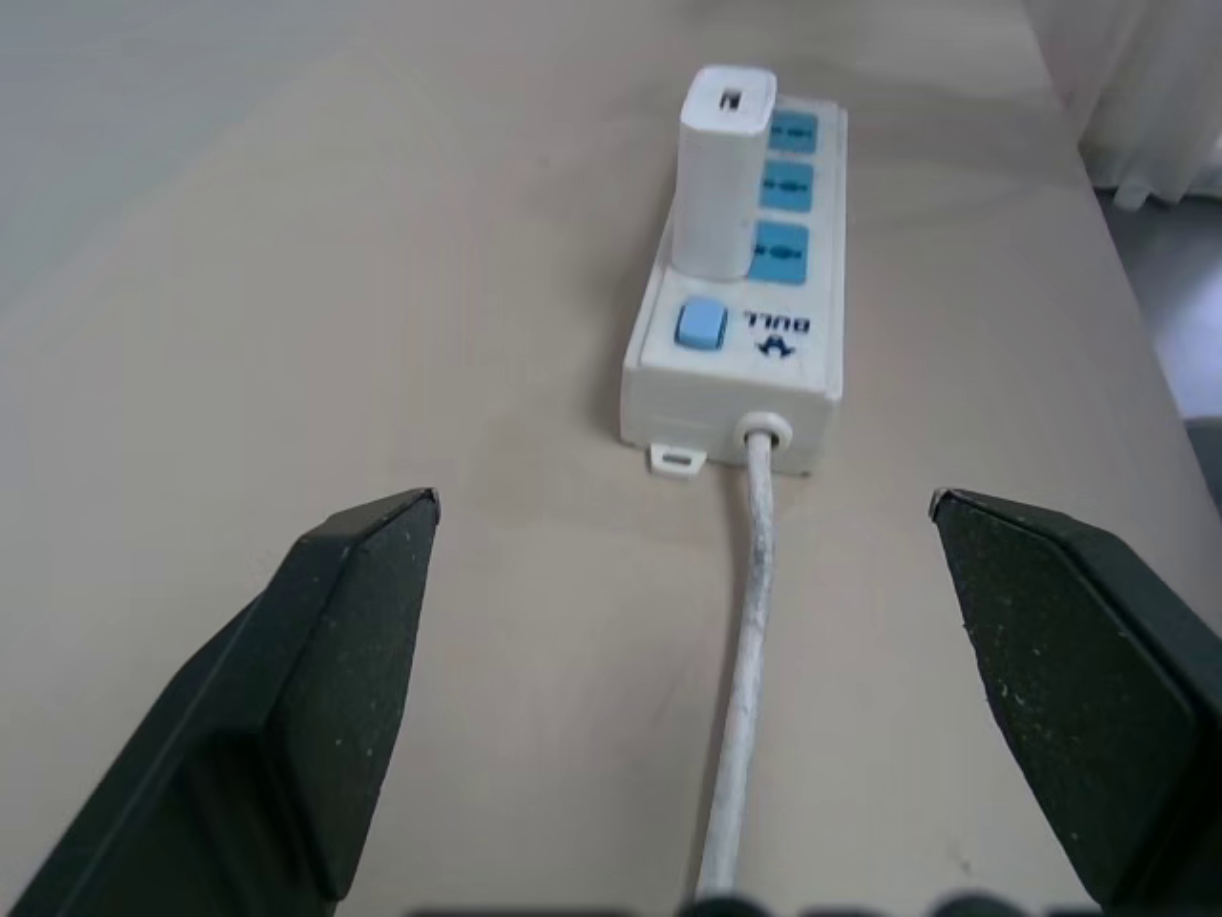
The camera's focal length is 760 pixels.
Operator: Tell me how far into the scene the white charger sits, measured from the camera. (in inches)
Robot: 7.0 inches
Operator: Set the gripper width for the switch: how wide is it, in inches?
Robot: 0.5 inches
